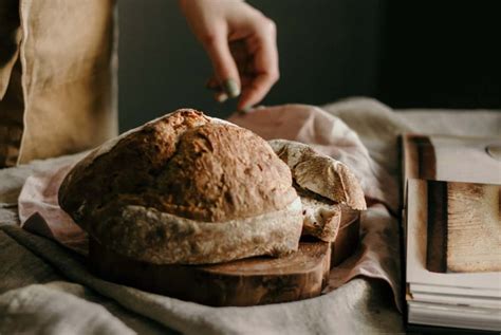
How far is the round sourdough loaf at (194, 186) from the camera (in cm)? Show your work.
Edge pixels: (58, 203), (291, 172)
True size ≈ 21.0 cm
Apparent size = √((291 − 58)² + (203 − 172)²) = 235 px
Focal length ≈ 820 px
Distance from the camera = focal length × true size ÷ apparent size = 820 × 21.0 ÷ 235 = 73.3 cm
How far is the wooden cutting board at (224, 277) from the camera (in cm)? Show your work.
Edge pixels: (93, 269), (359, 238)
True size ≈ 23.8 cm
Apparent size = √((359 − 93)² + (269 − 238)²) = 268 px
Distance from the camera = focal length × true size ÷ apparent size = 820 × 23.8 ÷ 268 = 72.8 cm
